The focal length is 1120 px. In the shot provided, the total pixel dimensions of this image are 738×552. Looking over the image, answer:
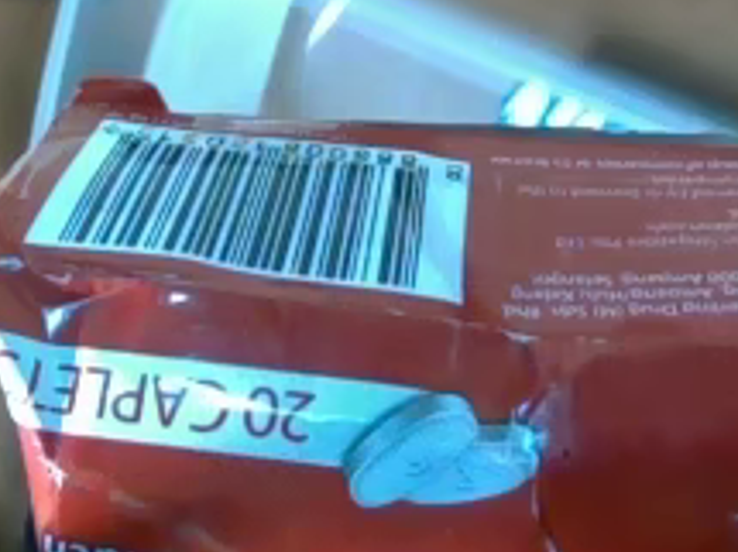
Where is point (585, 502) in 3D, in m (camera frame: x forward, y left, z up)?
(0.074, -0.014, -0.015)

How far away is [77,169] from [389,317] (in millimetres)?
27

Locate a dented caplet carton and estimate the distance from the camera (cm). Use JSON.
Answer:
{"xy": [471, 454], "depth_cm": 7.3}

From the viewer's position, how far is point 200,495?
76 mm

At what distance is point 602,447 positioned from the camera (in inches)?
2.83

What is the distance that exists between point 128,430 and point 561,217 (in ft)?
0.109

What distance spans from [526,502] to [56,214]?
37 mm

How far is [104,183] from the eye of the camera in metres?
0.081

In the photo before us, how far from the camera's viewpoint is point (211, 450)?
7.4cm

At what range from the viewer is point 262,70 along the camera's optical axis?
0.419 meters

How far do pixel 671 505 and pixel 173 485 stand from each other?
3.3 centimetres

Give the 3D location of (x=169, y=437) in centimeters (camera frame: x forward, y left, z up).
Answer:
(7.4, 1.3, -1.0)

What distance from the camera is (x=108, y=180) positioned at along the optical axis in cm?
8.1

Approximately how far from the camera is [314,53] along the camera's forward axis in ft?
1.321

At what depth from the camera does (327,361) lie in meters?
0.072
